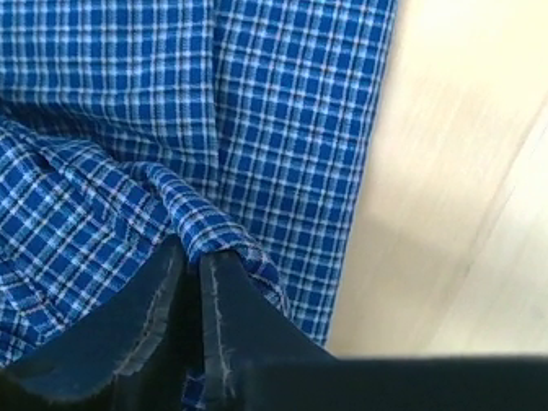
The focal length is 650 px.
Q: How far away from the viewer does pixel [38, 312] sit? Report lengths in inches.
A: Along the camera's viewing axis, pixel [38, 312] is 7.1 inches out.
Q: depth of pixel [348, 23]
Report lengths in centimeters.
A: The camera is separated from pixel [348, 23] by 18.1 centimeters.
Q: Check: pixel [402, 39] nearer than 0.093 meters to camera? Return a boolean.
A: False
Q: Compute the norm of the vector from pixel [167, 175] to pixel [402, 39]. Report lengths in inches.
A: Going straight from pixel [167, 175] to pixel [402, 39] covers 3.1 inches.
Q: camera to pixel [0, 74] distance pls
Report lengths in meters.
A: Pixel [0, 74] lies at roughly 0.195 meters from the camera.
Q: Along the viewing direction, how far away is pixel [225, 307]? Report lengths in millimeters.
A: Pixel [225, 307] appears at a camera distance of 101 millimeters.
